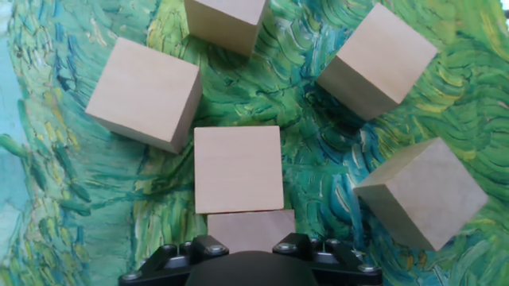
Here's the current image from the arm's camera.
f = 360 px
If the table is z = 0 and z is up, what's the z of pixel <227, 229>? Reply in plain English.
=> Its height is 0.055 metres.
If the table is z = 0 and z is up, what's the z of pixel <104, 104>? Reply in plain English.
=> Its height is 0.057 metres.
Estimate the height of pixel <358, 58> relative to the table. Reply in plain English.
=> Its height is 0.057 metres.
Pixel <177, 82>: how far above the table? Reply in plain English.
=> Its height is 0.057 metres.
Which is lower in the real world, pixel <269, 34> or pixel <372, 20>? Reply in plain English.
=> Pixel <269, 34> is lower.
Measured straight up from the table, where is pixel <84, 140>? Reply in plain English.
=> Its height is 0.000 metres.
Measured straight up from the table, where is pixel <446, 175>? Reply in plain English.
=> Its height is 0.059 metres.
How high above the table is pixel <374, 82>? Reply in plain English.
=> It's 0.057 metres up.
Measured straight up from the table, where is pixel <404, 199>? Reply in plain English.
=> Its height is 0.058 metres.
